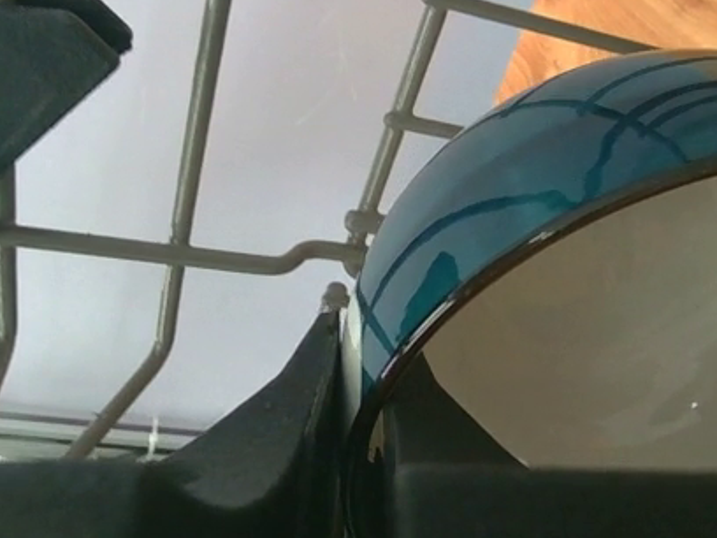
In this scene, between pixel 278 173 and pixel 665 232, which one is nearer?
pixel 665 232

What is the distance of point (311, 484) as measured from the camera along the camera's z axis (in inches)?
3.00

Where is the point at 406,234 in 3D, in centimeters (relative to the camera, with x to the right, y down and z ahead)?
(0.7, -0.5, 11.0)

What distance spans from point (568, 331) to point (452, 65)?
0.456 meters

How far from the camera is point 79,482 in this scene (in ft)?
0.116

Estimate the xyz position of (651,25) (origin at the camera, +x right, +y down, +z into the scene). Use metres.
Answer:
(0.141, -0.117, 0.351)

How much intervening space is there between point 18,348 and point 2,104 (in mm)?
619

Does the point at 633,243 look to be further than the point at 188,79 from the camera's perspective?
No

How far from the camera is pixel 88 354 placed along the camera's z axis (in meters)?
0.717

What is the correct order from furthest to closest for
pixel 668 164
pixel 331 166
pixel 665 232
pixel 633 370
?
pixel 331 166 → pixel 633 370 → pixel 665 232 → pixel 668 164

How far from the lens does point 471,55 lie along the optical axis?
570mm

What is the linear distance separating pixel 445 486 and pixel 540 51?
1.530 feet

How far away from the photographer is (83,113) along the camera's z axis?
57.2cm

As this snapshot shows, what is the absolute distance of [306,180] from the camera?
2.064ft

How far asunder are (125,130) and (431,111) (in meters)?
0.238

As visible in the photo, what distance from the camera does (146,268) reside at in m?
0.668

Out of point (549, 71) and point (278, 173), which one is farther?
point (278, 173)

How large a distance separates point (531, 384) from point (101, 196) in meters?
0.528

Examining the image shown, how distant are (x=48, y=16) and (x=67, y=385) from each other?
2.165 ft

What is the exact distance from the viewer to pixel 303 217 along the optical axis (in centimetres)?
65.2

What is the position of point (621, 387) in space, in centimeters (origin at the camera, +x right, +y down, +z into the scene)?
(5.7, 2.5, 16.1)

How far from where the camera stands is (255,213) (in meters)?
0.644

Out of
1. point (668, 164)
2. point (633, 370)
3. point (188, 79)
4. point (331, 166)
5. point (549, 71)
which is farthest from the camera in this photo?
point (331, 166)
